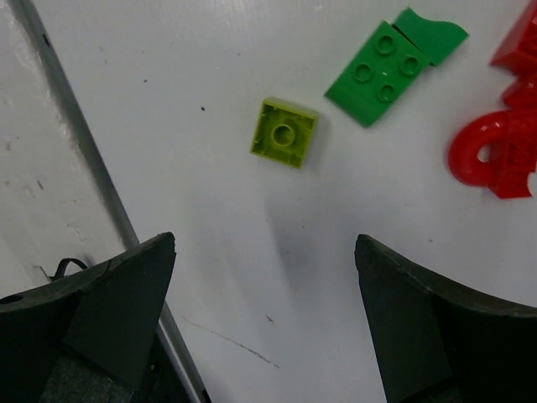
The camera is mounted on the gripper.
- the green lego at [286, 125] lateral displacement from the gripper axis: 1.1 cm right
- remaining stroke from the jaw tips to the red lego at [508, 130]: 5.5 cm
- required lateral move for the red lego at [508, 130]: Right
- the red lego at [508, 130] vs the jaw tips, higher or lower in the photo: Higher
